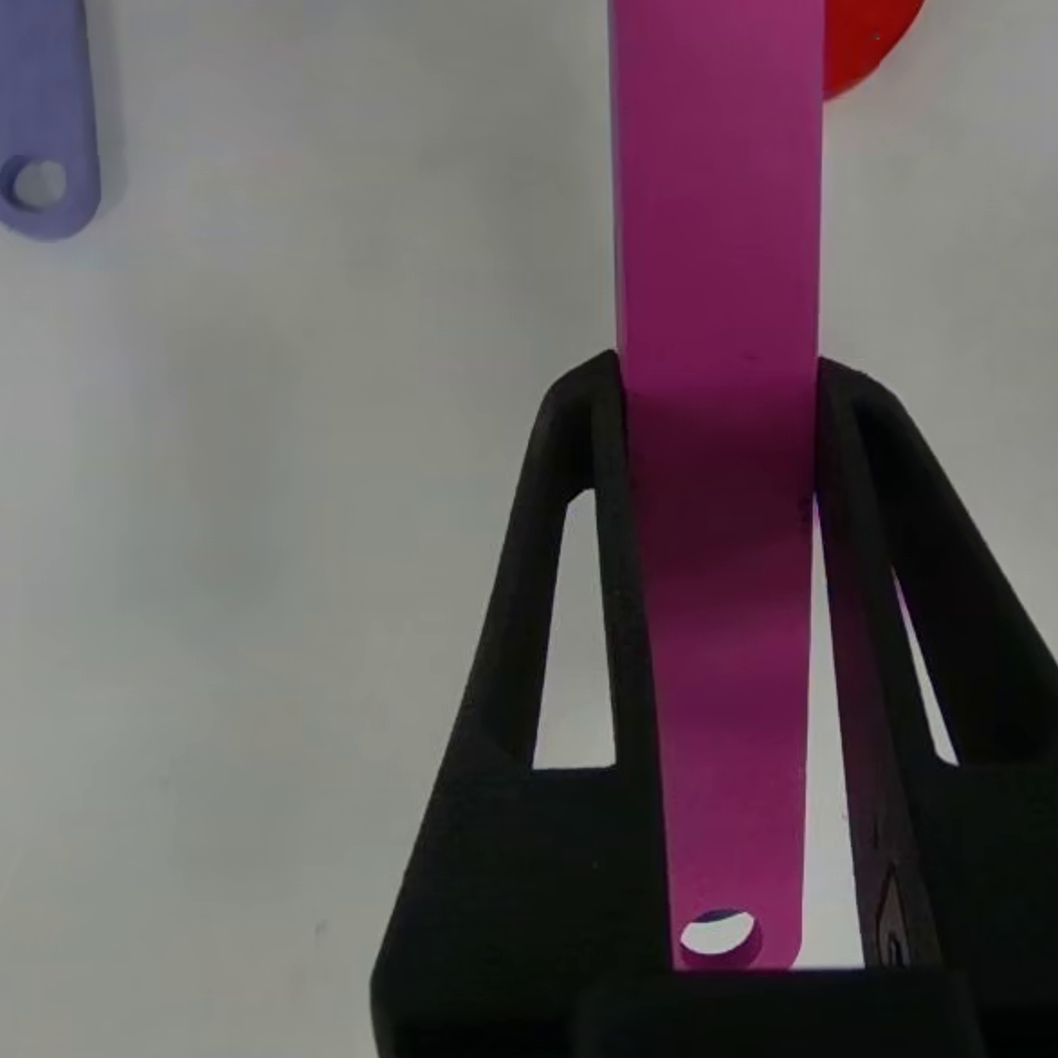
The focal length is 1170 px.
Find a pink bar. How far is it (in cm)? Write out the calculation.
Location: (716, 9)
Edges: (626, 389), (813, 389)
Span in pixels = 813 - 626 = 187 px
Physical span: about 1.9 cm
Depth = focal length * physical span / span in pixels = 1170 * 1.9 / 187 = 11.9 cm
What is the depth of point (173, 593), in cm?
19.8
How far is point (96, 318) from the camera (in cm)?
19.7
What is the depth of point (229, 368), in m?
0.200
